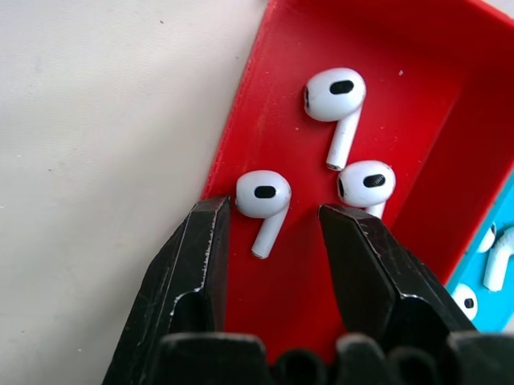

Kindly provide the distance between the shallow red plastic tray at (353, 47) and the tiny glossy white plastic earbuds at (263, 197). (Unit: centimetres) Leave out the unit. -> 5.3
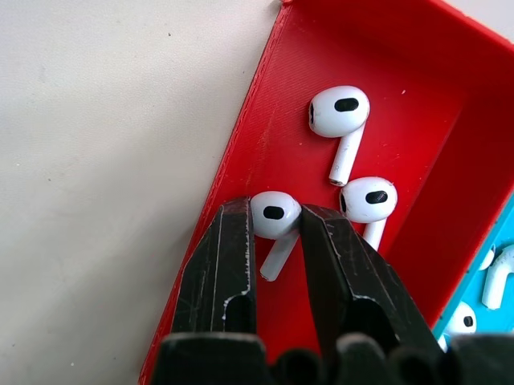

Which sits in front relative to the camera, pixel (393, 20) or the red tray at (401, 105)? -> pixel (393, 20)
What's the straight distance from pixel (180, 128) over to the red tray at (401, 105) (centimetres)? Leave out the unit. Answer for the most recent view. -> 7.3
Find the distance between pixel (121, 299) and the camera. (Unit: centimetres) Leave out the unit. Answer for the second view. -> 10.9
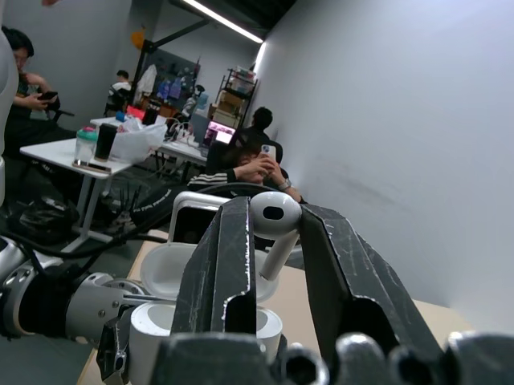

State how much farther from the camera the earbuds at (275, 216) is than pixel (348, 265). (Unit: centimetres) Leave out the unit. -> 2.7
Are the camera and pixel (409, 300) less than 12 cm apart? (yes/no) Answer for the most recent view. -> yes
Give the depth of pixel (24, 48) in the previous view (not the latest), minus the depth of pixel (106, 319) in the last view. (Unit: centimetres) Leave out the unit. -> -15.4
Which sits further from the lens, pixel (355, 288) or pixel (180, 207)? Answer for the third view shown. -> pixel (180, 207)
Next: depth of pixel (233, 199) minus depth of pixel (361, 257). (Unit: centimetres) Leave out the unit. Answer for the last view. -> 2.9
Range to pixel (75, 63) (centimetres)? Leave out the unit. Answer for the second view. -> 9.1
